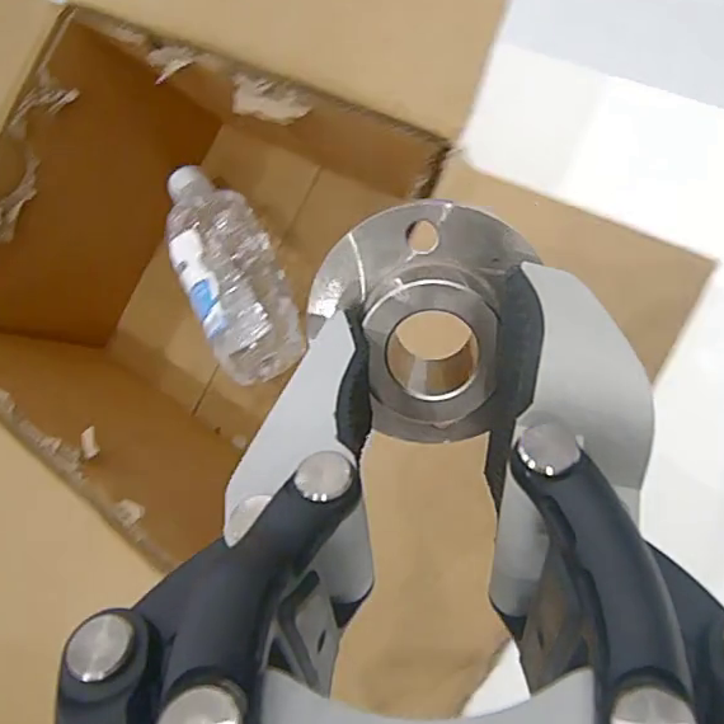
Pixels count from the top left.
Of the two, the bottle at (222, 257) and the box at (285, 5), which is closest to the camera?
Answer:
The box.
width of the bottle at (222, 257)?
Answer:
67 millimeters.
